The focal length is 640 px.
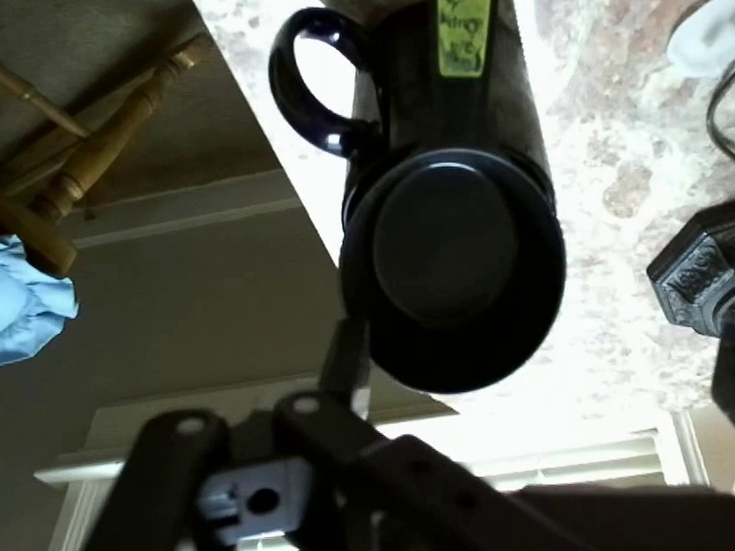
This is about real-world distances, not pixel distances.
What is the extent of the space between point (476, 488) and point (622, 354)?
17.57 inches

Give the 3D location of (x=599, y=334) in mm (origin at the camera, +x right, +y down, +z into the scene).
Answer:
(173, 44, 470)

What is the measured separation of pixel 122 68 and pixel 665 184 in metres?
0.841

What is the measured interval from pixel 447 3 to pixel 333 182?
6.82 inches

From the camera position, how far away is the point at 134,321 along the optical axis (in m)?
0.983

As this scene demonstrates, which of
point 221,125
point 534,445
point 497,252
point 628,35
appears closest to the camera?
point 497,252

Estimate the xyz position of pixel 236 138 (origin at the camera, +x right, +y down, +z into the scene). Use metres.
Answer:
(-0.208, -0.221, 1.057)

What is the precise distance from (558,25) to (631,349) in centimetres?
29.1

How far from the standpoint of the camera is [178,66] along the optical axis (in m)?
0.841

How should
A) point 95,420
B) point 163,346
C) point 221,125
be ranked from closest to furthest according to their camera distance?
1. point 95,420
2. point 163,346
3. point 221,125

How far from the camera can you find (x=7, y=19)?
3.010 ft

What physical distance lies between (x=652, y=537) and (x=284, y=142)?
0.287m

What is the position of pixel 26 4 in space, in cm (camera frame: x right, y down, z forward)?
(-45.2, -36.2, 89.8)

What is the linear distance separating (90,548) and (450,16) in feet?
0.563

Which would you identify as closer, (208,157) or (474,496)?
(474,496)

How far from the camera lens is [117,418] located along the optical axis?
2.814ft

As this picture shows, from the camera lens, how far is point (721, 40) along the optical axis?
27.9 centimetres

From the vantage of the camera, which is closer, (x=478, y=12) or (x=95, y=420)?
(x=478, y=12)

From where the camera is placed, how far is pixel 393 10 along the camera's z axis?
280mm

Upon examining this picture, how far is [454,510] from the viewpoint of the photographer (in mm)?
82

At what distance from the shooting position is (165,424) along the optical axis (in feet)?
0.358

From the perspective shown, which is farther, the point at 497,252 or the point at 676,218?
the point at 676,218

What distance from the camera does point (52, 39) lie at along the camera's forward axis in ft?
3.067
